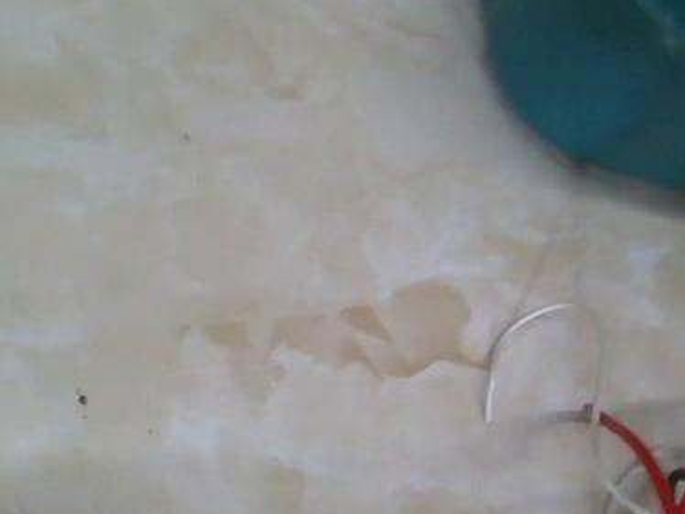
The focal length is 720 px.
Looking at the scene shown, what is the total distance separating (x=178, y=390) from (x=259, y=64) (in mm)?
99

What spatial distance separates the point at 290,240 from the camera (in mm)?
191

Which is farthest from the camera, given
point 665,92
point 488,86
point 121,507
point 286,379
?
point 488,86

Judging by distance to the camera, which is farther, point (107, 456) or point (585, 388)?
point (585, 388)

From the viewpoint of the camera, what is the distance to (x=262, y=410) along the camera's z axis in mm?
169

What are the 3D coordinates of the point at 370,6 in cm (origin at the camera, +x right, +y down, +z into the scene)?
(0.9, -8.0, 24.0)

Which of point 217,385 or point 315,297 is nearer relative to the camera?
point 217,385

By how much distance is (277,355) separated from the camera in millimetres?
176

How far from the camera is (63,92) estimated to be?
184mm

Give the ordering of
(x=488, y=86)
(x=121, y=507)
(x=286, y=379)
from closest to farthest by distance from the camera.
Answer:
(x=121, y=507) → (x=286, y=379) → (x=488, y=86)

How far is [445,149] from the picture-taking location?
22.7 centimetres

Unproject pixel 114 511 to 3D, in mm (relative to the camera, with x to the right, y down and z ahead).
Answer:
(-47, 53, 147)

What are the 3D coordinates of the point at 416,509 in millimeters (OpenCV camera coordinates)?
(18, 63, 173)

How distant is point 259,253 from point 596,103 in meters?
0.110

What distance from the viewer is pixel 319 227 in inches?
7.74

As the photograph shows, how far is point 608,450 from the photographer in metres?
0.203

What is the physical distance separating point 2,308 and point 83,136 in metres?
0.048

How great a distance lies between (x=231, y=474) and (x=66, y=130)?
92 mm

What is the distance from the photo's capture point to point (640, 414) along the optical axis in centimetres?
21.4

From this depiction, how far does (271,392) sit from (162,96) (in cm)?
8.3

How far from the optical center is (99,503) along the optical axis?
0.146 m

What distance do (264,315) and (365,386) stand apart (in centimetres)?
3.1

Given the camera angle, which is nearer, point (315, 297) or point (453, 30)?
point (315, 297)
